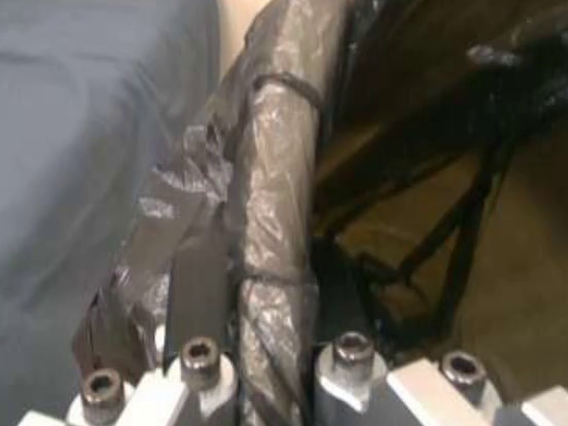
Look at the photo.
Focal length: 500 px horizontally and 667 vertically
Guess how far pixel x=109, y=31 is from the lens. Roughly is fine.
609 millimetres
Guess how far pixel x=339, y=40 is from the lens. Roughly is fine.
134 millimetres
Guess how far pixel x=105, y=1 is from the lens. Roughly is fine.
688 millimetres
Guess how far pixel x=28, y=391 is from the lens. Roughly is fine.
348 millimetres
Guess how far pixel x=55, y=140 is from the lens. Roughly is fine.
433 millimetres
